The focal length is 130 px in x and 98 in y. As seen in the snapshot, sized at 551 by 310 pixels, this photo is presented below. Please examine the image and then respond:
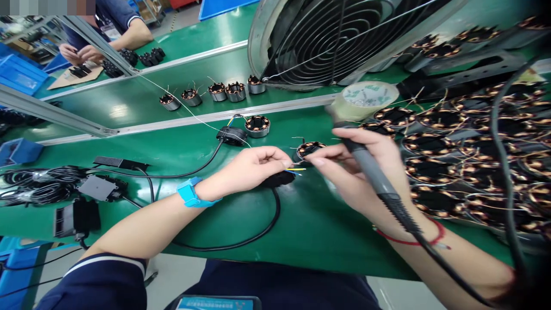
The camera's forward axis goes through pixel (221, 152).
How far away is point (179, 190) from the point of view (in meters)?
0.181

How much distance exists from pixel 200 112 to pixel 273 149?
347 millimetres

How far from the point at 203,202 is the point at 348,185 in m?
0.170

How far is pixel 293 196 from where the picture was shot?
247 mm

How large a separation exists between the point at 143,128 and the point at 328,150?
0.500 metres

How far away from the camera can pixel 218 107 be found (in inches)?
17.12

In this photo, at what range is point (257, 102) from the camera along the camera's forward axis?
426mm

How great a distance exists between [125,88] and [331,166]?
0.887 meters

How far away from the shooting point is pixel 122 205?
352 mm

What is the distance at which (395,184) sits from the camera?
11.8 centimetres

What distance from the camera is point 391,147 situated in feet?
0.418

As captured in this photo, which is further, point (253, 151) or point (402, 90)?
point (402, 90)

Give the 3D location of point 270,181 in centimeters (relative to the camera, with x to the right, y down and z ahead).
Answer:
(7.2, 5.6, 19.7)

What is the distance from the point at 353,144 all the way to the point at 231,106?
1.151 ft

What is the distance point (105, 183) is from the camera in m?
0.327

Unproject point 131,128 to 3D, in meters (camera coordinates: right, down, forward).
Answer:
(-0.318, -0.110, 0.468)

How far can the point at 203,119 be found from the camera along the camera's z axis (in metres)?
0.370

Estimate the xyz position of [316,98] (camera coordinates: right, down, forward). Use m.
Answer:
(0.232, -0.174, 0.327)

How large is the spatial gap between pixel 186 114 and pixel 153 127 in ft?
0.401
